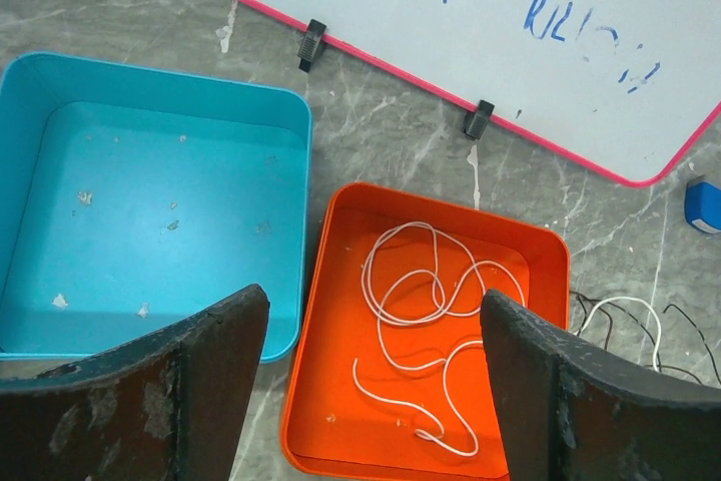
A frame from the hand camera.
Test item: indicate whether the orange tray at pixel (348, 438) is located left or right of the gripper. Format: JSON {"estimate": "left"}
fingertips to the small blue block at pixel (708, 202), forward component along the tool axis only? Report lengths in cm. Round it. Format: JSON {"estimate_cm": 23}
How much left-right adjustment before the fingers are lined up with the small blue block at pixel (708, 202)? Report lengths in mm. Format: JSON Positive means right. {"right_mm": 323}
